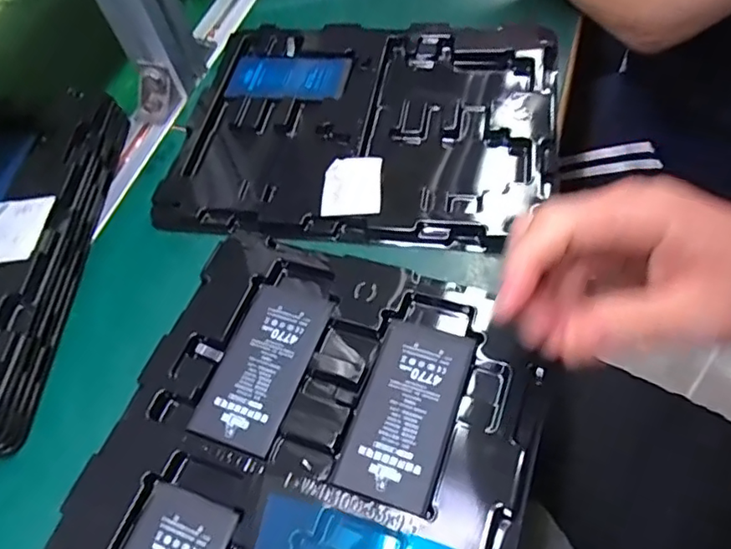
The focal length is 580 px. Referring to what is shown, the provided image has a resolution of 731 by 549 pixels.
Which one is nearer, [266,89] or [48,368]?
[48,368]

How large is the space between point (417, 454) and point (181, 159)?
0.912 feet

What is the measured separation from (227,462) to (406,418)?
0.097 metres

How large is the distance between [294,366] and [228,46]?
308 millimetres

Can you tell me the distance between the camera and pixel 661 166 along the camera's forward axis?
2.323 feet

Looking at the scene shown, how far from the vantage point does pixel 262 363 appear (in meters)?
0.335

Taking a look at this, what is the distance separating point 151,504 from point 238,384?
75mm

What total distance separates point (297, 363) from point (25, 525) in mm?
174

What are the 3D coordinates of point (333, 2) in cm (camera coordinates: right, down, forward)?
(-3.2, -27.1, 57.4)

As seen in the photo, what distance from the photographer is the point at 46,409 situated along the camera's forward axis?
35.1cm

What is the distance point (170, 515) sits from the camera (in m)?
0.295

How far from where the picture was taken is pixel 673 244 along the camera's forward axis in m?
0.223

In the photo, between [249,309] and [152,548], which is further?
[249,309]

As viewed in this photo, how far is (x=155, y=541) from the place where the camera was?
28.9cm

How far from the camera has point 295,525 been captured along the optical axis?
0.922 ft

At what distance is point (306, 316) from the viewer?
347 millimetres

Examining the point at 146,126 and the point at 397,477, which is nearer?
the point at 397,477

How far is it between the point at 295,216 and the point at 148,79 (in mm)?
194

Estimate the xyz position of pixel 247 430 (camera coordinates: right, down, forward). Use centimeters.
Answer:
(-6.4, 8.5, 31.3)

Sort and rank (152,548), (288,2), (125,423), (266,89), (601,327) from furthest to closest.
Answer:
(288,2)
(266,89)
(125,423)
(152,548)
(601,327)

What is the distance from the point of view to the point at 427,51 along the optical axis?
47.9cm

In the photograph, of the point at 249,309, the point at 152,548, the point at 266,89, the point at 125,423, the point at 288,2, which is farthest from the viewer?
the point at 288,2

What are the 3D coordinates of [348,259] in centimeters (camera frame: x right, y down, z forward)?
(-1.1, -1.0, 36.4)
